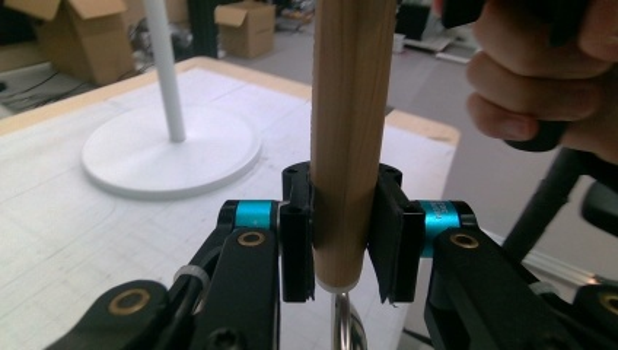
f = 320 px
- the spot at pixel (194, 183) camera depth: 33.1 centimeters.
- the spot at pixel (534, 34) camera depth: 11.2 centimeters.
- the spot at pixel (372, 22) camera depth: 7.3 centimeters.
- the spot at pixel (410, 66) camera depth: 289.7 centimeters.
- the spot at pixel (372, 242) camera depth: 9.6 centimeters.
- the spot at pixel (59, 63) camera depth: 211.9 centimeters.
